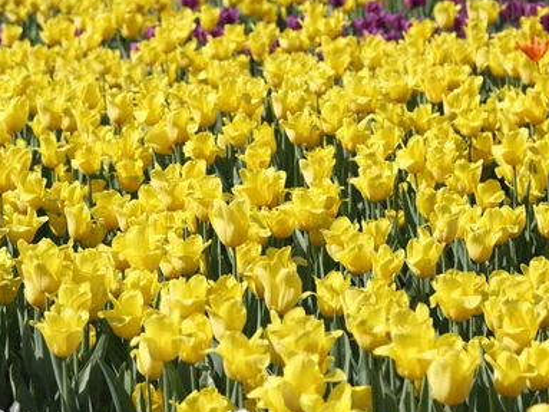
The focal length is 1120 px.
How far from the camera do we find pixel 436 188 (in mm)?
3980

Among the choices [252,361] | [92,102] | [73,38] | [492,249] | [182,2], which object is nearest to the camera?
[252,361]

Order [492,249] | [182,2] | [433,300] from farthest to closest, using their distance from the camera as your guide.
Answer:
[182,2]
[492,249]
[433,300]

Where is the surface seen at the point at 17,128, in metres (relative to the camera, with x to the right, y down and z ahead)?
(-1.00, -0.30, 4.37)

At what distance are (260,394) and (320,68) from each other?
285 centimetres

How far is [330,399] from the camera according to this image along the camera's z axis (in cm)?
209

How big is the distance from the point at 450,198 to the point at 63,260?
1135mm

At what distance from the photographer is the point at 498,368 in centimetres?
221

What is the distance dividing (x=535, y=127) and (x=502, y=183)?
1.26 ft

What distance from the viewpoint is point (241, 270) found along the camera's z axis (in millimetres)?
2951

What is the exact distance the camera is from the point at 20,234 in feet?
10.9

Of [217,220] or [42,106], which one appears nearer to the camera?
[217,220]

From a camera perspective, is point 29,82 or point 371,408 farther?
point 29,82

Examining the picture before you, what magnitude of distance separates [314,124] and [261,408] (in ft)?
6.28

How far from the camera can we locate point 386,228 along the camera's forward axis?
3.03 m

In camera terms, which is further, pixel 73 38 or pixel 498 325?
pixel 73 38

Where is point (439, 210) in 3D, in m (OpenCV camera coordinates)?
(0.45, 0.01, 3.06)

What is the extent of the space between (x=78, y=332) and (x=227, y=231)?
663 millimetres

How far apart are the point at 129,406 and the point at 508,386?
0.91 m

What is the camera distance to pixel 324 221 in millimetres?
3265

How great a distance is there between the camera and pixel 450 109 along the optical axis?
4.27m

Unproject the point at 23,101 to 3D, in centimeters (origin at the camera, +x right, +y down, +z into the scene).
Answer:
(-97, -40, 435)

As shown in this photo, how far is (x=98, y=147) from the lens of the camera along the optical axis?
3980 millimetres
